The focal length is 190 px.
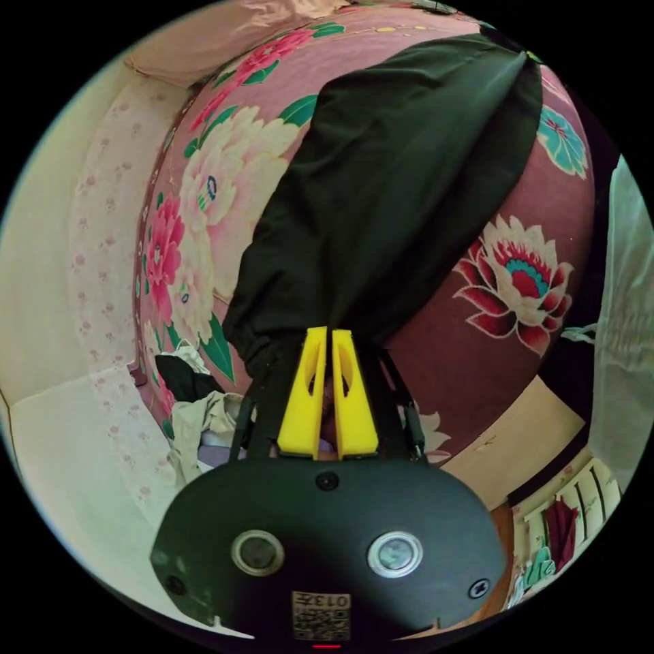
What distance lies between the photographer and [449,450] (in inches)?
9.52

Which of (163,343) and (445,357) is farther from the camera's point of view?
(163,343)

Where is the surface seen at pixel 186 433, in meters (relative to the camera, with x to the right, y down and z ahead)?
(-0.423, 0.298, 0.425)

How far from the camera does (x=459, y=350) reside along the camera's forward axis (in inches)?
8.33

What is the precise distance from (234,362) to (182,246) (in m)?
0.461

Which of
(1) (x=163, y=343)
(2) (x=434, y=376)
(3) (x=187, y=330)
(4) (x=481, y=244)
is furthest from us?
(1) (x=163, y=343)

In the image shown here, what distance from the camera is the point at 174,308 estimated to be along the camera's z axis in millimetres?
605

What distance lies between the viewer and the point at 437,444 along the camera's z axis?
0.248m

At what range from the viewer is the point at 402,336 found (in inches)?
9.58

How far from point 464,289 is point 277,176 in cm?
37.1

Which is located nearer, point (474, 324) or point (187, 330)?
point (474, 324)

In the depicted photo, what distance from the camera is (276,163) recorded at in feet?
0.922

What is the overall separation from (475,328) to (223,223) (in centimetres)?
54.7

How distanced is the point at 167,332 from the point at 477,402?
42.92 inches

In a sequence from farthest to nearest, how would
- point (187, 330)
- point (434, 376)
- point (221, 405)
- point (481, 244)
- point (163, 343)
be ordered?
point (163, 343)
point (187, 330)
point (221, 405)
point (434, 376)
point (481, 244)

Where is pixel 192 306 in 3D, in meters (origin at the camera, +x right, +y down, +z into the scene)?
(-0.438, -0.085, 0.519)

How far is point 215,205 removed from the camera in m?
0.391

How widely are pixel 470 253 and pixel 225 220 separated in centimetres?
49.8

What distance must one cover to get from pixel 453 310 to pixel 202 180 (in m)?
0.743

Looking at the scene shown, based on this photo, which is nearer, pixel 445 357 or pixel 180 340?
pixel 445 357

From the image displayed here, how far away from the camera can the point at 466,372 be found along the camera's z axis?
211 millimetres

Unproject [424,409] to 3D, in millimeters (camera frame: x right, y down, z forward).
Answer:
(139, 111, 248)

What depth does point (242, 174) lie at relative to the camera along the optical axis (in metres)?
0.329
